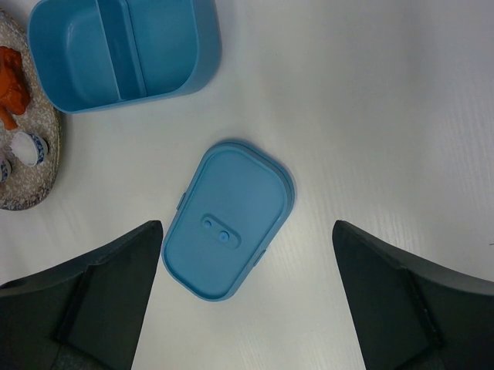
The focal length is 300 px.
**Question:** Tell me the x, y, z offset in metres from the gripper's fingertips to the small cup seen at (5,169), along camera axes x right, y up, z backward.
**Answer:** [-0.327, 0.045, -0.253]

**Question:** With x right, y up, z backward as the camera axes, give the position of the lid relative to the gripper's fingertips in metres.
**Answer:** [-0.012, 0.003, -0.149]

